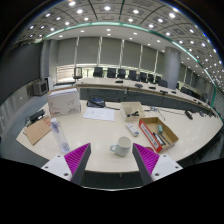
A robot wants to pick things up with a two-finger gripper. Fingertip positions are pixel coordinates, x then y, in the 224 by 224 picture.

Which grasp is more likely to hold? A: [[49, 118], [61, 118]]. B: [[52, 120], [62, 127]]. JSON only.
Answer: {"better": "B", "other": "misses"}

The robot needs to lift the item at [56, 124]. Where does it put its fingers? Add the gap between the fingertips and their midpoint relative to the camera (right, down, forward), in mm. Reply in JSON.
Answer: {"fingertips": [[49, 123], [63, 122]], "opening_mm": 83, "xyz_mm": [-281, 59, 367]}

